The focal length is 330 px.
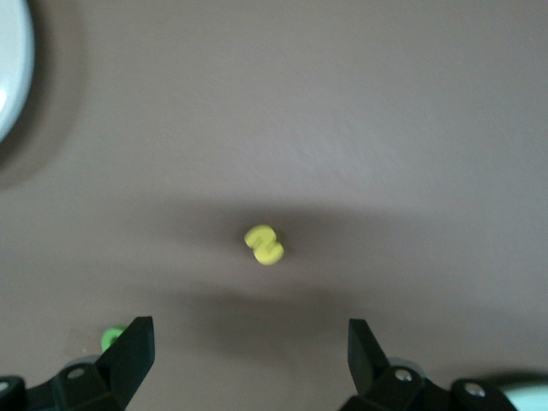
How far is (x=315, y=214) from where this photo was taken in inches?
9.03

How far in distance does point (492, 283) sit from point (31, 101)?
1.157 feet

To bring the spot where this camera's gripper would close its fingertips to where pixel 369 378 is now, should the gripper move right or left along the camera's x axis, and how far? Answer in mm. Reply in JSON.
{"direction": "right", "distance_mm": 44}

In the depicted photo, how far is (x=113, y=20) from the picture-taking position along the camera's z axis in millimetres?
233

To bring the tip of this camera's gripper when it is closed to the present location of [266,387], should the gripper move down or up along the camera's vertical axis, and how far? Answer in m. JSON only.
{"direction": "down", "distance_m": 0.072}

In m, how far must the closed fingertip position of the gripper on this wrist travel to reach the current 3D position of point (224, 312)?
0.082

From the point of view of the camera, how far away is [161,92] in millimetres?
234

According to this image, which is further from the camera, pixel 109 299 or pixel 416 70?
pixel 109 299

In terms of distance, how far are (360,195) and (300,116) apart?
0.223 feet

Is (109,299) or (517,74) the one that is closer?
(517,74)

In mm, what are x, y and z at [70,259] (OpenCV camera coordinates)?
(-155, 39, 248)

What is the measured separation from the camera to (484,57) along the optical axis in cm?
21.2

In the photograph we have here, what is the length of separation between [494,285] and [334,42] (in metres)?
0.195

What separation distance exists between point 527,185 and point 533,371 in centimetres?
12.5

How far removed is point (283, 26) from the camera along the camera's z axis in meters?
0.223

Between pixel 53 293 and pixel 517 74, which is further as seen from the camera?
pixel 53 293

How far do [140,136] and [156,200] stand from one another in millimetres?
47

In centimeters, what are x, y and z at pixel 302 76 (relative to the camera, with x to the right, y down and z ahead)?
(1.8, -8.8, 22.4)

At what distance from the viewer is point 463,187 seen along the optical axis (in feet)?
0.717

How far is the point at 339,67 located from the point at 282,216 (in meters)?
0.108

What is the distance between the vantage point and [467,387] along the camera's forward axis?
9.7 cm

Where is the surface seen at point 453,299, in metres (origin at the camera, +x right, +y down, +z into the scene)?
(0.121, 0.063, 0.224)

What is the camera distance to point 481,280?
0.221 metres

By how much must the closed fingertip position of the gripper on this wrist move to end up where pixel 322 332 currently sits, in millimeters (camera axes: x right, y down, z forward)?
(44, 29, 70)

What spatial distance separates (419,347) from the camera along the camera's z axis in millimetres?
228
